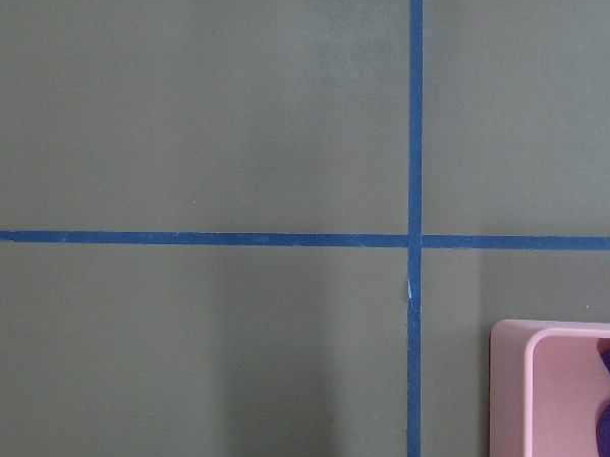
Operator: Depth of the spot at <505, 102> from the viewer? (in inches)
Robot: 14.4in
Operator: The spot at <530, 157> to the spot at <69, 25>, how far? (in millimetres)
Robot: 399mm
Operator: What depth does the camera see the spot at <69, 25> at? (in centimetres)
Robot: 40.7cm
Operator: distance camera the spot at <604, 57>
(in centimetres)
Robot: 35.8cm
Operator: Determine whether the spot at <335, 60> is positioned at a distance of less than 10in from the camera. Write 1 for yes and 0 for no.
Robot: 0
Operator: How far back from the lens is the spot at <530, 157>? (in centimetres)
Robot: 36.1cm
